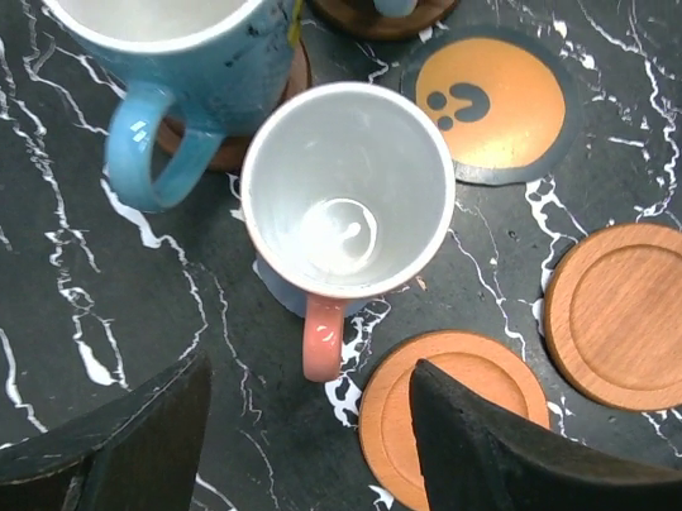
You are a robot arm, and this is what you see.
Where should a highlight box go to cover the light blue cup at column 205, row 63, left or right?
left
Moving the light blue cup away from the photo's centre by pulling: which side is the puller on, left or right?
left
